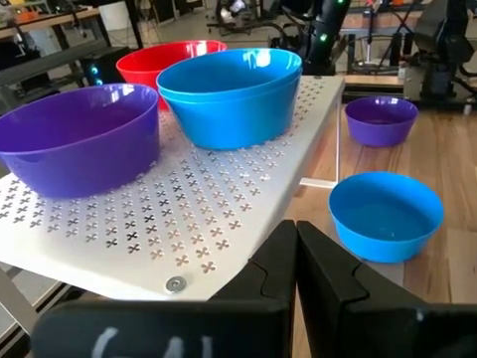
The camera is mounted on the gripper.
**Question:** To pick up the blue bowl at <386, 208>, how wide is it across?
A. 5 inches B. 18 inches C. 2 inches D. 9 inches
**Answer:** A. 5 inches

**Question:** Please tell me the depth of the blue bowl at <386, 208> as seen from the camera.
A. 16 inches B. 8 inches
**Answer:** A. 16 inches

